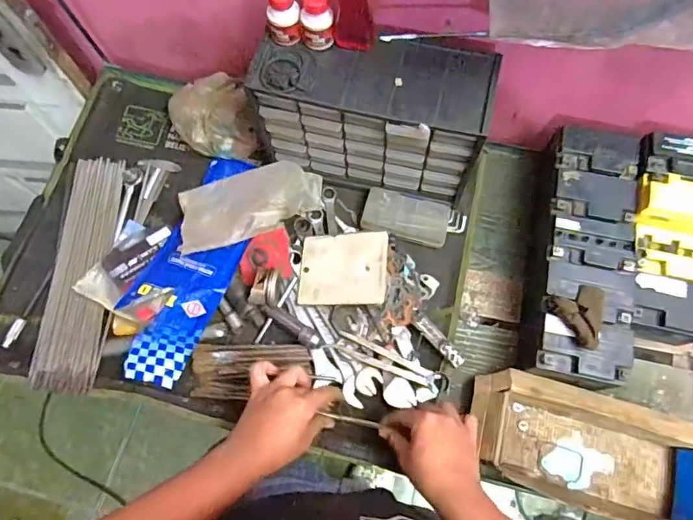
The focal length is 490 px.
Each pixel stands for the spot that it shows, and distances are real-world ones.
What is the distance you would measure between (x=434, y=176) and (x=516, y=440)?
1.223 ft

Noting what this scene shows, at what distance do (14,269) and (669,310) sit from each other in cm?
90.2

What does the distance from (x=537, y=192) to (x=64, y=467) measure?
1.377 meters

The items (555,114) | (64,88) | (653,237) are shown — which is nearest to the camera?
(653,237)

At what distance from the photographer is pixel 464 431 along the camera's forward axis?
0.559 meters

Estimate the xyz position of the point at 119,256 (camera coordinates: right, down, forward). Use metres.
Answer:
(-0.323, -0.006, 0.711)

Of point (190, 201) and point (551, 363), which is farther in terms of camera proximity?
point (190, 201)

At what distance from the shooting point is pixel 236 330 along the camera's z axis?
69.3 centimetres

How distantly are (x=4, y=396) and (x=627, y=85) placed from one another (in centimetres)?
164.1

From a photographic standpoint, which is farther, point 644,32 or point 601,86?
point 601,86

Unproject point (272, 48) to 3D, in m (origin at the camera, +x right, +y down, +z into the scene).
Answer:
(-0.090, -0.260, 0.598)

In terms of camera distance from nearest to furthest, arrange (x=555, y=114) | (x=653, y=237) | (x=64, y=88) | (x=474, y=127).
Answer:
(x=474, y=127), (x=653, y=237), (x=555, y=114), (x=64, y=88)

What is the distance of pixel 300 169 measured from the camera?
0.725m

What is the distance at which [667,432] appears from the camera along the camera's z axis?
1.970 ft

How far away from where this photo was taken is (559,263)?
2.077ft

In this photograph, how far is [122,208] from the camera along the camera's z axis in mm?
749

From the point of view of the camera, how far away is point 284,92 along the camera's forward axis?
1.934ft

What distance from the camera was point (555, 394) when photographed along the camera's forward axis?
0.620m

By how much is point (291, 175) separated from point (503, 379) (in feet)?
1.335

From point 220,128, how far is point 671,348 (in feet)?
2.405

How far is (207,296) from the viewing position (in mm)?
668

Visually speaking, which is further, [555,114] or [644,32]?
[555,114]

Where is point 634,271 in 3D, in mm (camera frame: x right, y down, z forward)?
(370, 15, 627)
